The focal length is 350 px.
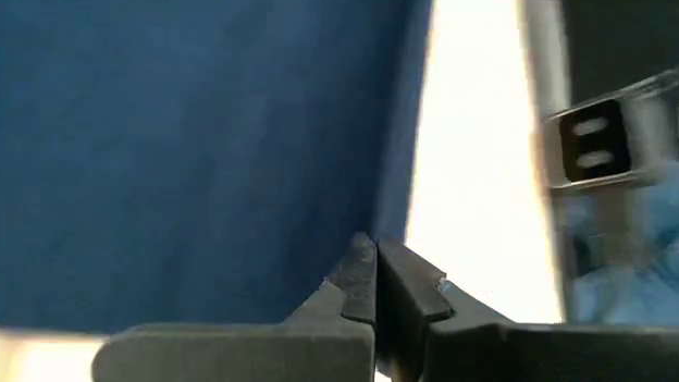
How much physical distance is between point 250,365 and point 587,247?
0.223 metres

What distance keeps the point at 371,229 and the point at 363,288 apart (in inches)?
2.99

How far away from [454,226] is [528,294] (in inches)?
2.36

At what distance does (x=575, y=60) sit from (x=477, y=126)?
130 millimetres

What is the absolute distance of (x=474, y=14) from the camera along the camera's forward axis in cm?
21.7

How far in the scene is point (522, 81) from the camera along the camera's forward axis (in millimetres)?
226

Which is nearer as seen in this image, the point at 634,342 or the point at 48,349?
the point at 634,342

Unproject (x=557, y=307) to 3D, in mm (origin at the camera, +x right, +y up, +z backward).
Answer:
(122, -65, -194)

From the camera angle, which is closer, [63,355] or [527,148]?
[63,355]

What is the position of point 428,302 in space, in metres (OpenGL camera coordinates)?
(0.016, -0.020, -0.064)

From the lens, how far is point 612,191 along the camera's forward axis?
7.33 inches

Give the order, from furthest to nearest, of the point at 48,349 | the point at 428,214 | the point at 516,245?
the point at 516,245 > the point at 428,214 > the point at 48,349

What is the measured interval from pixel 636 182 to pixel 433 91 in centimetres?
11.1

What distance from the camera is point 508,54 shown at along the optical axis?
8.83 inches

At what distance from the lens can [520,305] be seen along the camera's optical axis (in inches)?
7.12

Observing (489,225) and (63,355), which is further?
(489,225)

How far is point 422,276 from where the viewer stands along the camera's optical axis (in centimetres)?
7.4

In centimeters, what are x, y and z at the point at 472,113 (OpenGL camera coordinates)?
(7.4, 4.3, -19.5)

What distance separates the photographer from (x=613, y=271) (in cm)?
19.4

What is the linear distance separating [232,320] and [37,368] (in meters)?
0.051

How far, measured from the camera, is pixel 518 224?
0.194m

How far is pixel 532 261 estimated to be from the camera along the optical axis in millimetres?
192

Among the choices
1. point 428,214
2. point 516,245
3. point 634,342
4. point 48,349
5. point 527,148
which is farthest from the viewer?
point 527,148
